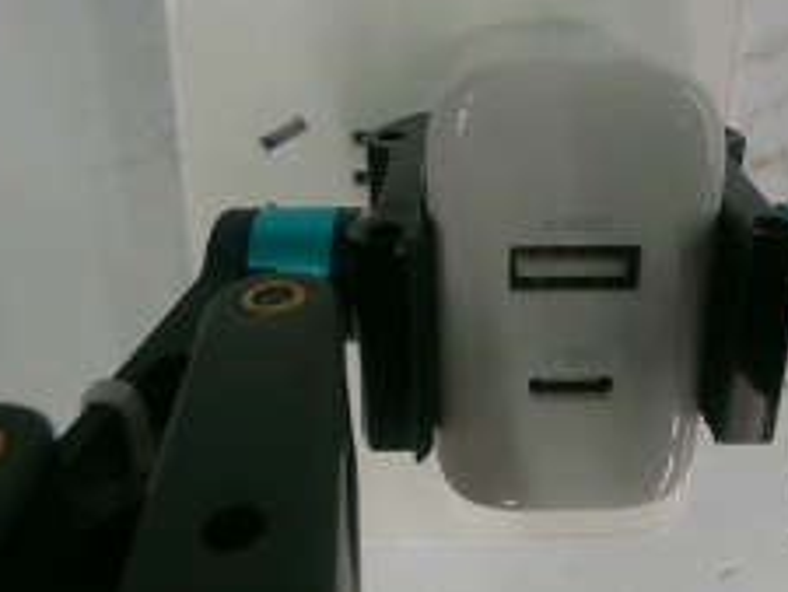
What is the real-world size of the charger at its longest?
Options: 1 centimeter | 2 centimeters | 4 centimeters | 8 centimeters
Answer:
4 centimeters
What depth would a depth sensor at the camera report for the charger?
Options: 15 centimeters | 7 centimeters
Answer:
7 centimeters
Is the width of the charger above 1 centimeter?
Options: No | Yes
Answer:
Yes
